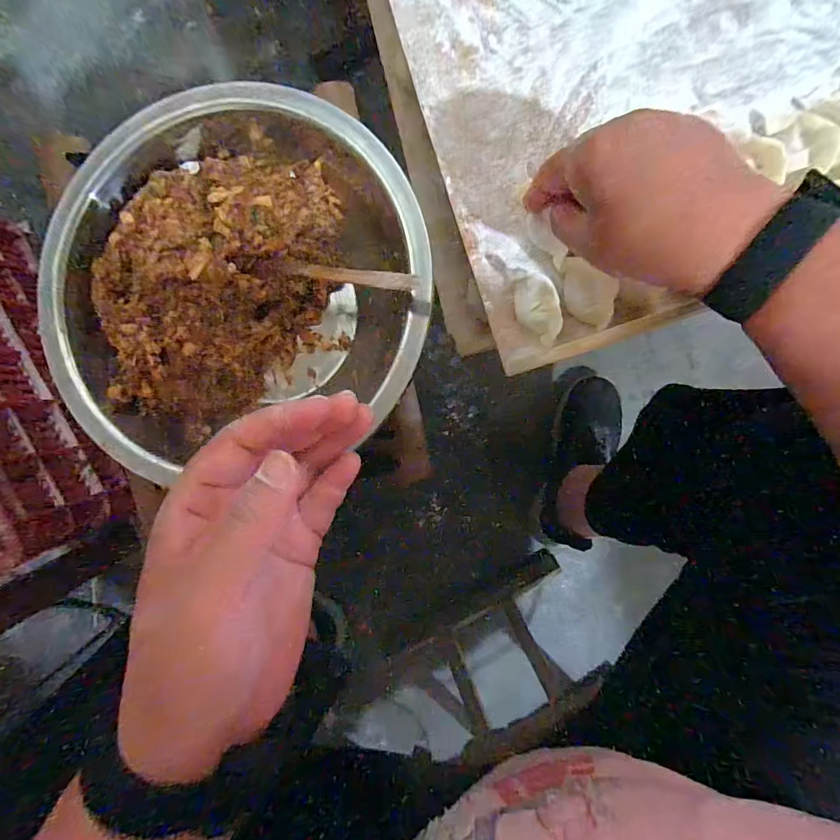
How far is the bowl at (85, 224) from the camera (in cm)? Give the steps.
Opposite edges: (169, 96), (169, 485)
Physical size ≈ 27.8 cm
Size in the image = 485 - 96 = 389 px
Focal length ≈ 440 px
Depth = focal length * physical size / size in the image = 440 * 27.8 / 389 = 31.4 cm
